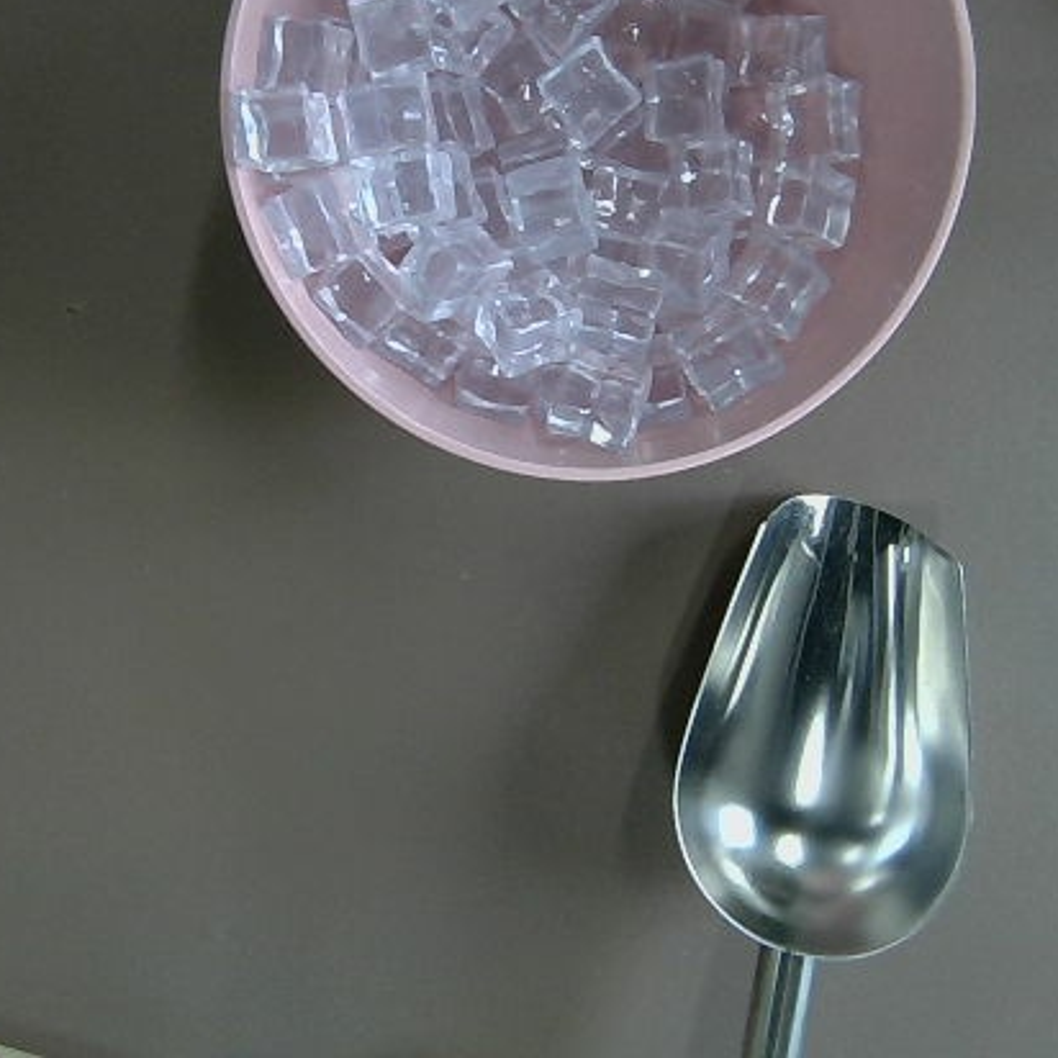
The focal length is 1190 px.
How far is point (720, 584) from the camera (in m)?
0.422
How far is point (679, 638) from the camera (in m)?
0.424
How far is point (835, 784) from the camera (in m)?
0.402
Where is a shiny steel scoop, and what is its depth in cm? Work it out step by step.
Pixel: (823, 761)
Opposite edges: (823, 496), (823, 956)
Size in pixels = 956 - 496 = 460 px
Physical size ≈ 15.0 cm
Depth = focal length × physical size / size in pixels = 1190 × 15.0 / 460 = 38.8 cm
